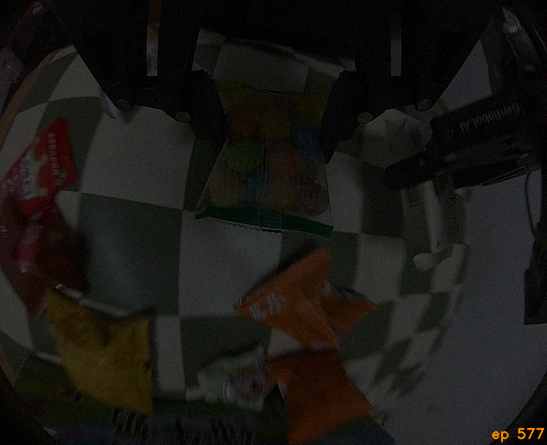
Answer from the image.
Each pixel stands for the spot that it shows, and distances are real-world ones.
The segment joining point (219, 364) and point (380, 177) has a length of twenty centimetres.
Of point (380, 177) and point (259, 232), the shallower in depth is point (259, 232).
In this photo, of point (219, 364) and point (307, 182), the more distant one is point (219, 364).
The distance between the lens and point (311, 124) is ten centimetres.
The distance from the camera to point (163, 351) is twelve centimetres.
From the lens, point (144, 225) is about eleven centimetres away.
